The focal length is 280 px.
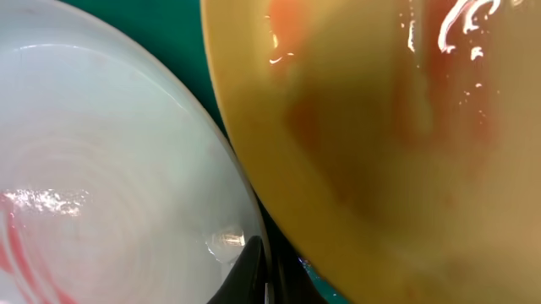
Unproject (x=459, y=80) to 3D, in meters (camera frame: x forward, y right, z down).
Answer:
(0.078, 0.055, -0.020)

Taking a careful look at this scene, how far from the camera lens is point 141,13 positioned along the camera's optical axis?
0.096 meters

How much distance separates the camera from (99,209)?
0.117m

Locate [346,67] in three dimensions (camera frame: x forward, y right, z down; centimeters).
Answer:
(8.4, 2.4, -2.5)

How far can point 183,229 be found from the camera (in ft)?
0.355

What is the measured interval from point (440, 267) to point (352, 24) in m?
0.082

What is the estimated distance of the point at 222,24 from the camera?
87mm

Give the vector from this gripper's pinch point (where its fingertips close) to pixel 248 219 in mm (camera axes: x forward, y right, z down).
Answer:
(4, -7, -10)

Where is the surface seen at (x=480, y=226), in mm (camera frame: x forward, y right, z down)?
(85, 67, 24)

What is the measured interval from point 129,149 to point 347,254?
0.090m

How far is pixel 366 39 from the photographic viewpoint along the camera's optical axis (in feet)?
0.264

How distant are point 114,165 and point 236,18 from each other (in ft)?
0.247

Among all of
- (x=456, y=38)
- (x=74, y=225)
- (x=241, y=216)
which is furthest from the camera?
(x=74, y=225)

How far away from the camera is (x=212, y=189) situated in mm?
102

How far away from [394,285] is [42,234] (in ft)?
0.492

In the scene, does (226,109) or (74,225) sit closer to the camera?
(226,109)

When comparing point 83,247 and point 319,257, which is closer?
point 319,257

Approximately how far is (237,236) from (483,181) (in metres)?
0.083

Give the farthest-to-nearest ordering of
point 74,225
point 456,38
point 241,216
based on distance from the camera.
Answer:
point 74,225
point 241,216
point 456,38

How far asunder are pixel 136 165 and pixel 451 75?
0.370 feet

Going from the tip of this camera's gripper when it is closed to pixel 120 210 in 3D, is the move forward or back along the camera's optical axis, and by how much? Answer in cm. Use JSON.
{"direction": "forward", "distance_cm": 2.0}

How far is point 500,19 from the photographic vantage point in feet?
0.245

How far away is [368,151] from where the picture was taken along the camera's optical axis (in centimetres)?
8.9

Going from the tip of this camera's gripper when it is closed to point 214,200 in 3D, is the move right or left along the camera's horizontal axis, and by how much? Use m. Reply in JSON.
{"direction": "left", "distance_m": 0.020}

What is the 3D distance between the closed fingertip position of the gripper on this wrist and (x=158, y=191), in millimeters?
49

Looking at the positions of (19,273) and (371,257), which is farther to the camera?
(19,273)

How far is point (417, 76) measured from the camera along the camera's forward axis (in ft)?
0.263
